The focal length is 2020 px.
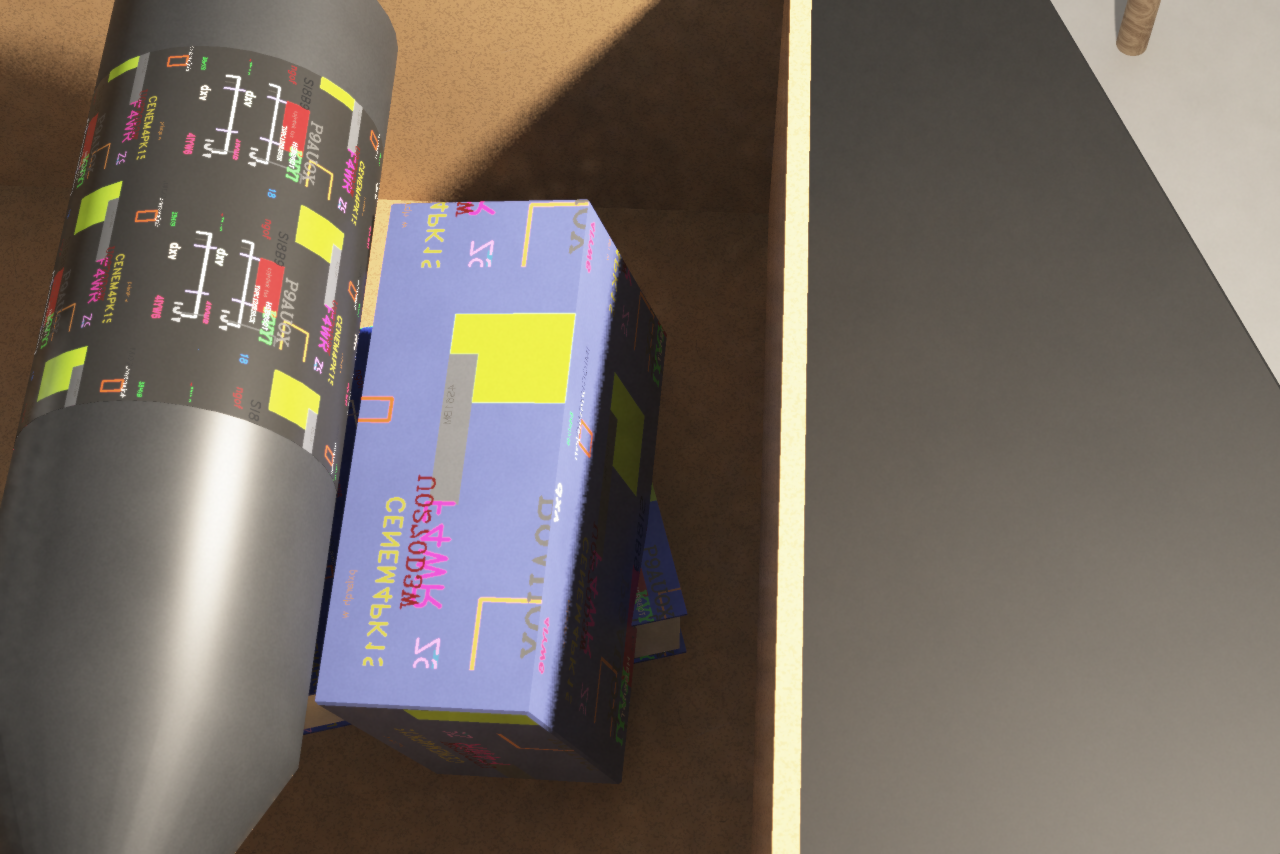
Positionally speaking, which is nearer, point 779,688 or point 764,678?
point 779,688

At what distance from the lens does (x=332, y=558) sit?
2.100ft

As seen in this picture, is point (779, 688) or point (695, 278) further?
point (695, 278)

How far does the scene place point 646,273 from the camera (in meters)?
0.73

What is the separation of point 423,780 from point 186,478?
162 millimetres

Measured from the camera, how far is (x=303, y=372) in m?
0.55

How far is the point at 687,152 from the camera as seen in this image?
2.351 feet

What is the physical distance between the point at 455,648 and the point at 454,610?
0.035 feet

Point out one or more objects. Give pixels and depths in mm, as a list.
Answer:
- box [498, 495]: 552 mm

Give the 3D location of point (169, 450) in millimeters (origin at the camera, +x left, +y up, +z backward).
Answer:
(120, -6, -514)

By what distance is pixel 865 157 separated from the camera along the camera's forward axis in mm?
762

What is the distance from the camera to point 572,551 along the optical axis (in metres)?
0.56

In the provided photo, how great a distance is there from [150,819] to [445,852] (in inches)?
5.88

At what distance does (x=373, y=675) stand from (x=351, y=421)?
5.66 inches

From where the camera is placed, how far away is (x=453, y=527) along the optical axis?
1.811ft

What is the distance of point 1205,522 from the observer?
2.229ft

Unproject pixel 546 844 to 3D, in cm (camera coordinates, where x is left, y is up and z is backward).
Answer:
(2.9, -12.8, -62.1)

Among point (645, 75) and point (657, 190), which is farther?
point (657, 190)
